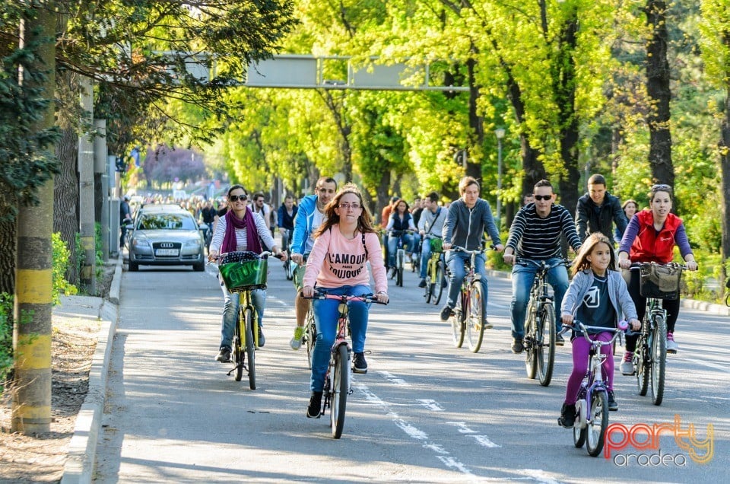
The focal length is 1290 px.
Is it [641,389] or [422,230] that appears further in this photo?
[422,230]

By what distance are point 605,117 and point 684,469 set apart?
35271 mm

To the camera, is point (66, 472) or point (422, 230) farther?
point (422, 230)

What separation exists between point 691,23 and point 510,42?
17.2 meters

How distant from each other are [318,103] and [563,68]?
28.6 meters

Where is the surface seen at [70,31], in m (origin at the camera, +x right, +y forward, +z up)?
(-2.73, 11.98, 1.95)

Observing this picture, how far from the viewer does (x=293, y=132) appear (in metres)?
64.8

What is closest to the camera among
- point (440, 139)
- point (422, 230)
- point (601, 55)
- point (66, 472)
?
point (66, 472)

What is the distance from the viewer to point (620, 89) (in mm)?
32594

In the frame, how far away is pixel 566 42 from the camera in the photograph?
31.7 meters

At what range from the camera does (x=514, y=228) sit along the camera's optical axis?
1279cm

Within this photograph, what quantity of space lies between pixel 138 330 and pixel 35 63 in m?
8.94

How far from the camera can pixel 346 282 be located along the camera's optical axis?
9367 mm

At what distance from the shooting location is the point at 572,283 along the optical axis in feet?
30.0

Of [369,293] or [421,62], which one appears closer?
[369,293]

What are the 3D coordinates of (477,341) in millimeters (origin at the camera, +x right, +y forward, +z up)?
(1274, 14695, -1127)

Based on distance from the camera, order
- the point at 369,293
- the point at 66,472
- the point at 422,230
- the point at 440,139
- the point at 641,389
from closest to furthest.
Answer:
the point at 66,472, the point at 369,293, the point at 641,389, the point at 422,230, the point at 440,139

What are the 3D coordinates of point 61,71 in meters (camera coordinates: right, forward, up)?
(-2.77, 11.82, 1.56)

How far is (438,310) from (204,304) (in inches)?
157

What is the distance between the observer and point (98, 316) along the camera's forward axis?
17469 mm

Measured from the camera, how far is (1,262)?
11336 mm

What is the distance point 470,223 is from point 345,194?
236 inches

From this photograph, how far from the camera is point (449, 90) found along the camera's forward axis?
40.4 meters
